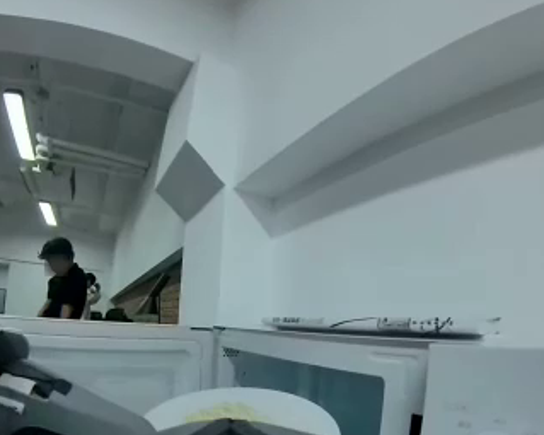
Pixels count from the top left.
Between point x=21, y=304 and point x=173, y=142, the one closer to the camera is point x=173, y=142.
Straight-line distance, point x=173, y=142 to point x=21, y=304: 216 in.
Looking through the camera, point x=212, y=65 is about 42 in away.
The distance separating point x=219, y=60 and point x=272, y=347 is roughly 47 in.
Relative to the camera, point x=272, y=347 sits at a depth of 11 in.
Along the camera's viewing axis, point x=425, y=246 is 20 in out.
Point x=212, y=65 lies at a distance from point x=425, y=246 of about 41 in.
